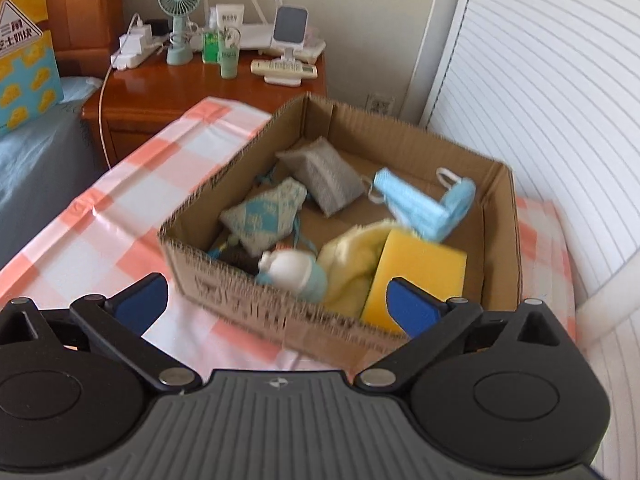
Operator: Relative to the yellow sponge, is the cardboard box at 372,142 up or down in the image?
Robot: Up
Operator: When the cardboard box at 372,142 is the comparison point, does the yellow sponge sit farther from the camera or closer to it?
Robot: Closer
Operator: With respect to the cardboard box at 372,142, does the blue mask appear down or up in the frame?
Robot: Down
Operator: The grey pouch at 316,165 is the target. Which way does the yellow sponge have to move in the image to reach it, right or left?
Robot: Left
Operator: The grey pouch stays put; if you carried the blue mask there, would you move it right or left across the image?
Robot: Left
Operator: where is the grey pouch at 316,165 relative to the cardboard box at 372,142 in camera left/right, up/down, forward/back terms?
Robot: 0.071 meters to the left / 0.033 meters down / 0.056 meters back
